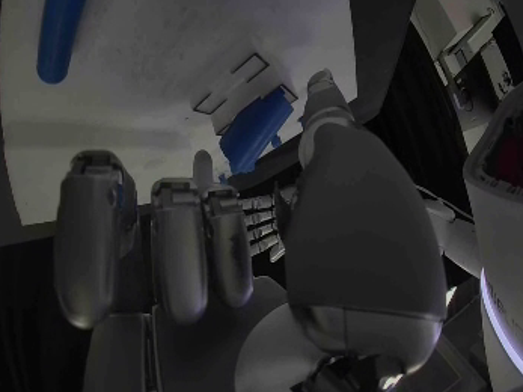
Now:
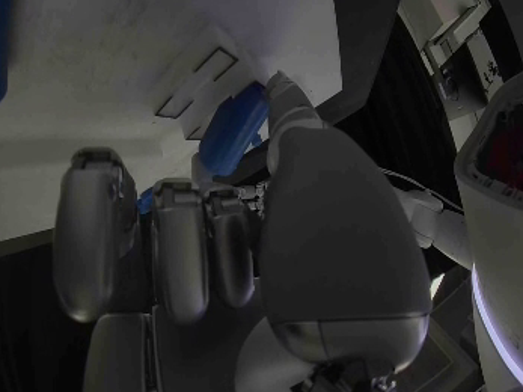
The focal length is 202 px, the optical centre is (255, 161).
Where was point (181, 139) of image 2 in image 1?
[211, 134]
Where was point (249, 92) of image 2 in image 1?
[275, 95]
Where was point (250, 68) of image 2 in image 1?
[278, 73]
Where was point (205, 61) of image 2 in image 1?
[243, 64]
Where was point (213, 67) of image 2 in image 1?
[247, 70]
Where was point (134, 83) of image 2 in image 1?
[177, 80]
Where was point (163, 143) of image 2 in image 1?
[192, 138]
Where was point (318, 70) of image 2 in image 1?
[336, 77]
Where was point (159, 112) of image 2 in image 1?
[196, 107]
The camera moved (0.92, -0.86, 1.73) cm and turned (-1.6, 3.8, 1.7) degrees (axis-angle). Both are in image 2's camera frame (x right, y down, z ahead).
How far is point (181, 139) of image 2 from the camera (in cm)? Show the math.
In image 1: (211, 134)
Lens distortion: small
Corrected for the turn = (211, 134) rotated by (1.6, -3.8, -1.7) degrees = (196, 129)
Disparity in x = 196 - 181 = 15 px
Pixels from centre = 196 - 255 = -59 px
Depth = (focal length * move right - pixels from centre * move ahead) / disparity = (202 * 0.92 - (-59) * 1.73) / 15 = (185.84 - (-102.07)) / 15 = 287.91 / 15 = 19.2 cm
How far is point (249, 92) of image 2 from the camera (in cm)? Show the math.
In image 1: (275, 95)
Lens distortion: too large to triangulate
Depth by eye: about 12.9 cm
